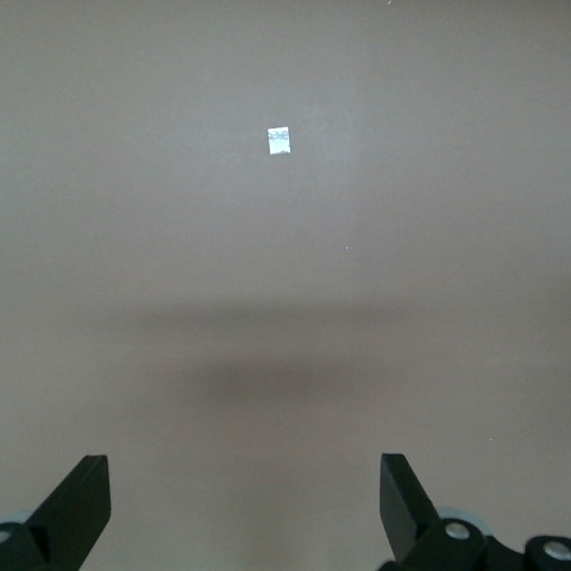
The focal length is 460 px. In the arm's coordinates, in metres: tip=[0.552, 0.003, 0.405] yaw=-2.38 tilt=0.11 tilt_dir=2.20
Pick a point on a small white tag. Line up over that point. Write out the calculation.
Small white tag: at (278, 142)
Where the gripper would land: (270, 276)
Error right in the picture ≈ 0.013 m
Error up in the picture ≈ 0.159 m
Picture right, in the arm's axes = (cos(yaw), sin(yaw)) = (cos(-2.38), sin(-2.38)) = (-0.724, -0.690)
Picture up, in the arm's axes = (-sin(yaw), cos(yaw)) = (0.690, -0.724)
Move = error right · picture right + error up · picture up = 0.013 · (-0.724, -0.690) + 0.159 · (0.690, -0.724) = (0.100, -0.124) m
Target = tip + move = (0.552, 0.003) + (0.100, -0.124) = (0.652, -0.121) m
Distance to move = √(0.100² + (-0.124)²) = 0.159 m
Already lined up (within 0.02 m)? 0.159 ≥ 0.02, so no
